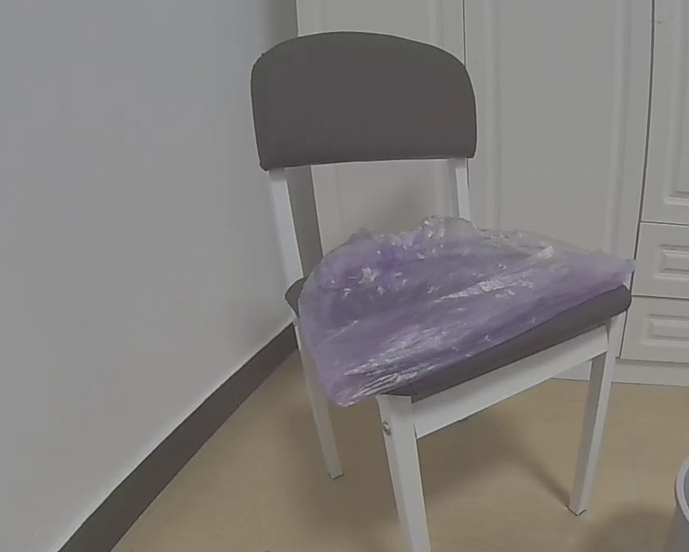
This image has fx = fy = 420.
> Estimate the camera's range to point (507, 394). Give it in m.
0.433
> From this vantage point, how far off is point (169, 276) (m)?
0.972
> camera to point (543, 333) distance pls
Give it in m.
0.406
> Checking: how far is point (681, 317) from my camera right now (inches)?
32.0
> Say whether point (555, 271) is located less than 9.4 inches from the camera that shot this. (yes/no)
no
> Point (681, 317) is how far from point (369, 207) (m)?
0.829
